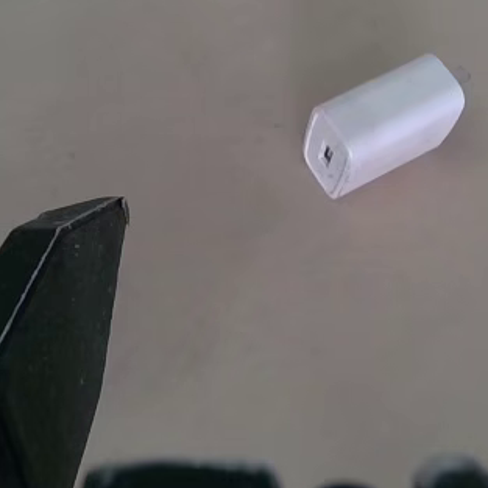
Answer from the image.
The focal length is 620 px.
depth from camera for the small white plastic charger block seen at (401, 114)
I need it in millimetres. 200 mm
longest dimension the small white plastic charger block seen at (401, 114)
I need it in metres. 0.058 m
